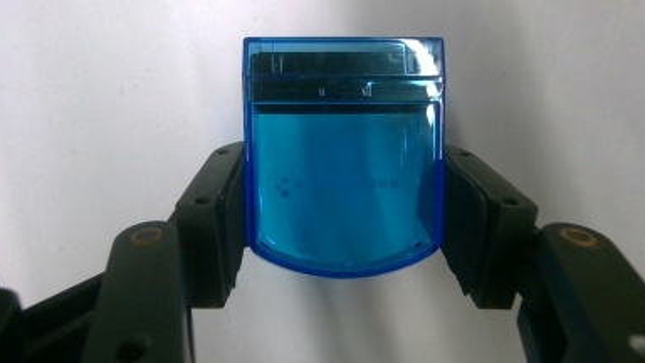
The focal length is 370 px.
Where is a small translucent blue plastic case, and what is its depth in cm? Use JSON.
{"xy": [343, 94], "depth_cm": 8.7}
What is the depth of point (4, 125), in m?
0.14
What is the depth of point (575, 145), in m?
0.14
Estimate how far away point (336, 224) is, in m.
0.09
